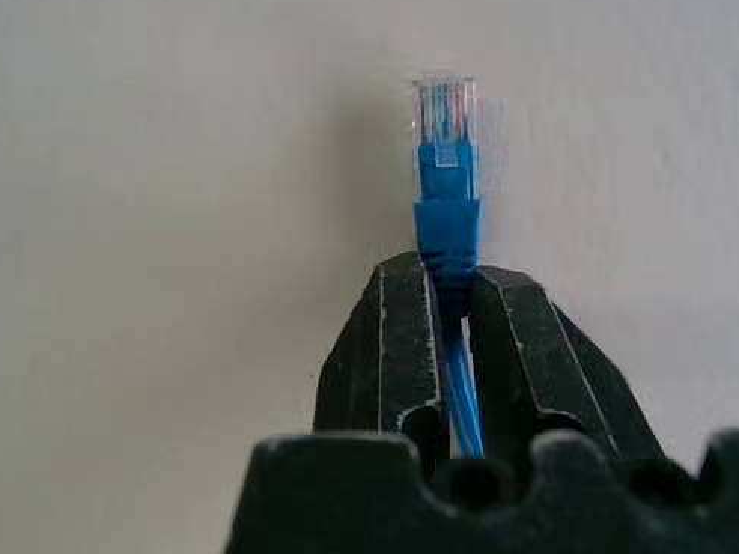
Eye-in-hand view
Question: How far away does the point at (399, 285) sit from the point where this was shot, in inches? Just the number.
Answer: 3.9

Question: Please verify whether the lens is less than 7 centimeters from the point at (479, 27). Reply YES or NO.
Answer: NO

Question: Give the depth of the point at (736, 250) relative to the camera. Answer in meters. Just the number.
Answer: 0.115

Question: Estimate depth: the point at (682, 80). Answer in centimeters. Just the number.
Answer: 10.9

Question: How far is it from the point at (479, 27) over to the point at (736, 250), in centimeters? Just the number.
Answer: 6.8

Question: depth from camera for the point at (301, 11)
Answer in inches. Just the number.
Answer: 4.3

